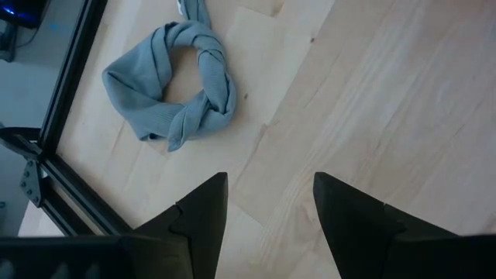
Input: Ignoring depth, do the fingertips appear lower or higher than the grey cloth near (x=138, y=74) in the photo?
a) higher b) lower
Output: b
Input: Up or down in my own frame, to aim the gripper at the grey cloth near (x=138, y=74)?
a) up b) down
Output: a
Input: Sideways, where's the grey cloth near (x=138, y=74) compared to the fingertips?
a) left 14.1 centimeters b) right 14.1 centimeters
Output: a
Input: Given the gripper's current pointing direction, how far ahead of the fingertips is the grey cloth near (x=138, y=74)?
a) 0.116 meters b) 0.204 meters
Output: b
